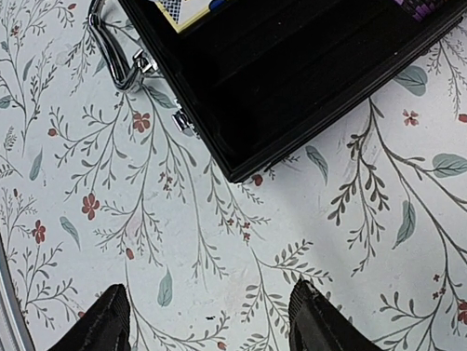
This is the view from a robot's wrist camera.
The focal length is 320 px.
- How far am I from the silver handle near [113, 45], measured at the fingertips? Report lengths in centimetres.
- That's about 21.0 centimetres.
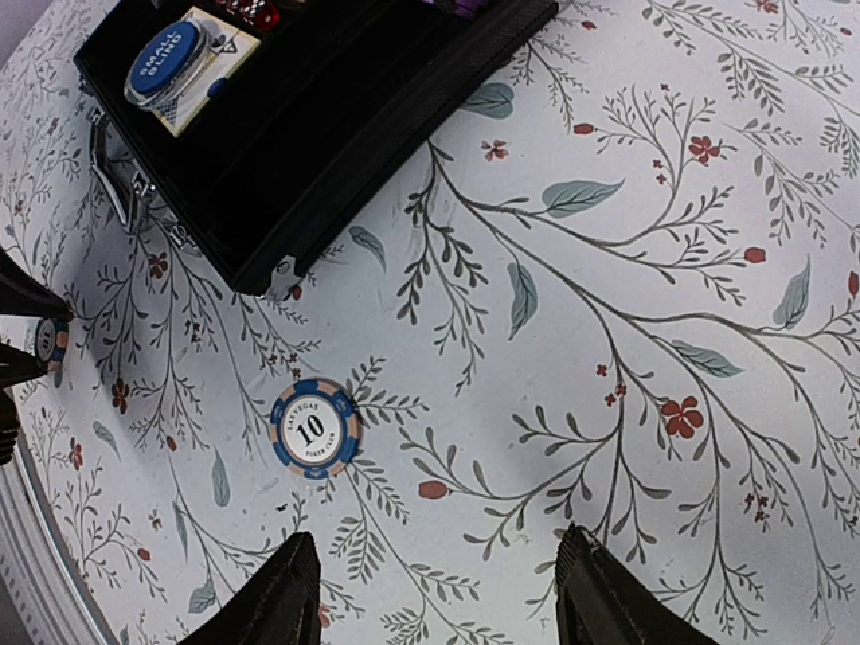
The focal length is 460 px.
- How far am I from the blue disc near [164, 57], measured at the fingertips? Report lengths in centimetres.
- That's about 26.0 centimetres.
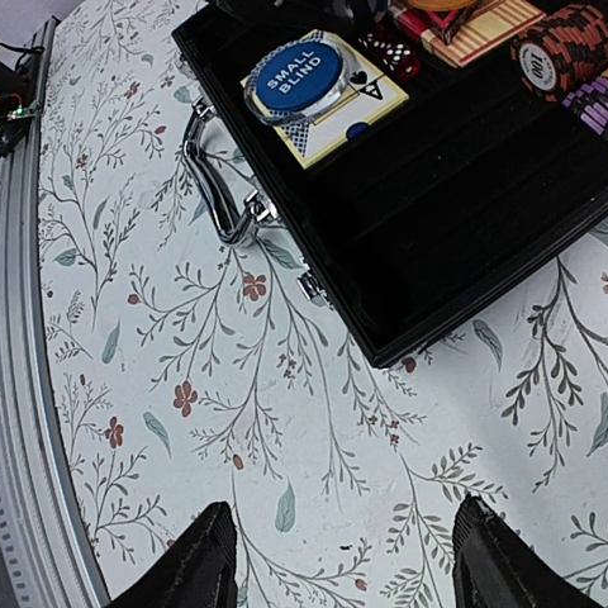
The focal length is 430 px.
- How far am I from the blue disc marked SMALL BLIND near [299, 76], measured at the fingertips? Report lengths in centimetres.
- That's about 20.4 centimetres.
